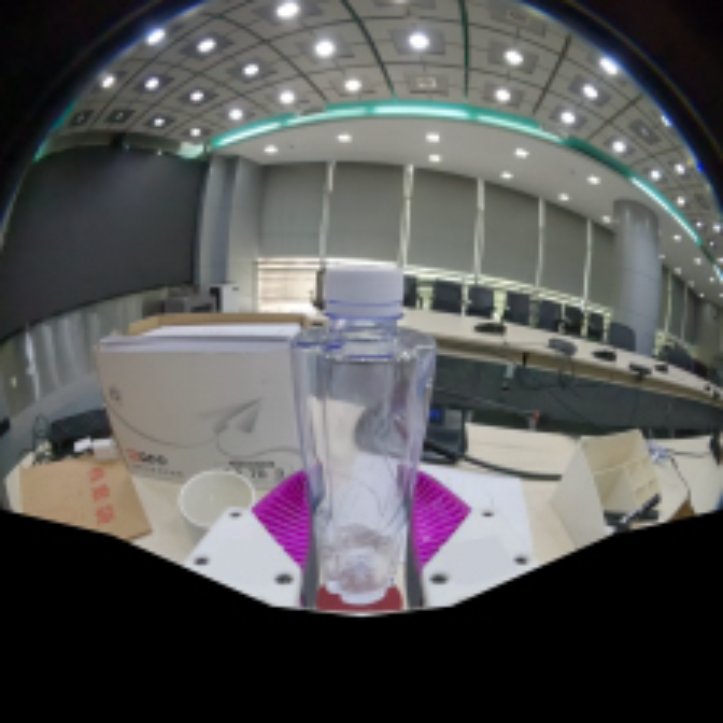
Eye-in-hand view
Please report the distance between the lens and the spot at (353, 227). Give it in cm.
Around 460.0 centimetres

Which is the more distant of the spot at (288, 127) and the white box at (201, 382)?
The spot at (288, 127)

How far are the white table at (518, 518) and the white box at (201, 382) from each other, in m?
Around 0.464 metres

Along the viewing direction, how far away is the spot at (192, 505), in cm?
Around 22.1 centimetres

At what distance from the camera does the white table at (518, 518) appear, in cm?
Around 31.9 centimetres

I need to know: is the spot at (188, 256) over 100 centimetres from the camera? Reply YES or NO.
YES

